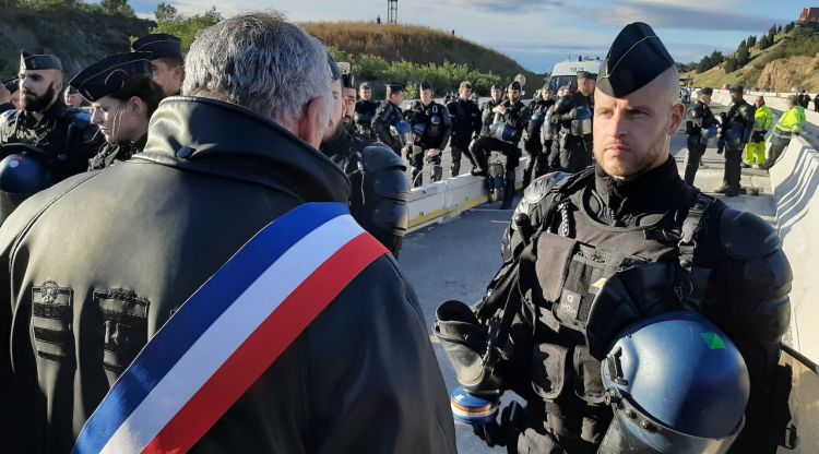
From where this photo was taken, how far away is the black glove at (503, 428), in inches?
The camera sees the black glove at (503, 428) at a depth of 92.9 in.

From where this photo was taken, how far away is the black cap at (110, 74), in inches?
The camera sees the black cap at (110, 74) at a depth of 105.1 in.

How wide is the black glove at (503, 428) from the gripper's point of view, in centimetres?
The real width of the black glove at (503, 428) is roughly 9.3 cm.

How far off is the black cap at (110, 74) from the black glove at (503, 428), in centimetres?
A string stretched from the black glove at (503, 428) to the black cap at (110, 74) would measure 155.1 cm.

